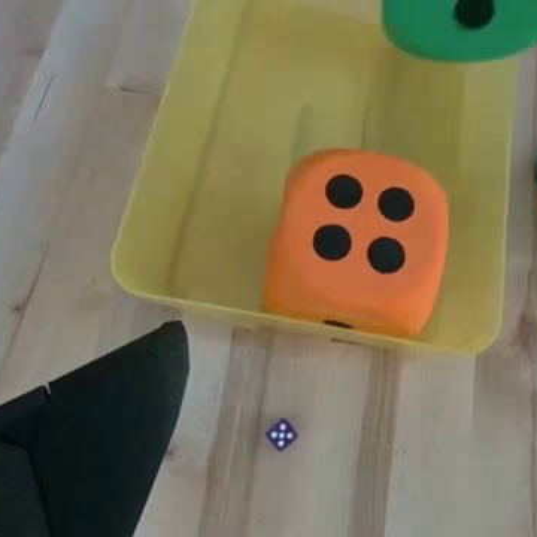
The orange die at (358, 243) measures 8 centimeters across.
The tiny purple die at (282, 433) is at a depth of 27 centimeters.
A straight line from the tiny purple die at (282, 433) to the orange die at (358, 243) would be 12 centimeters long.
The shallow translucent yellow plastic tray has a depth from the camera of 34 centimeters.
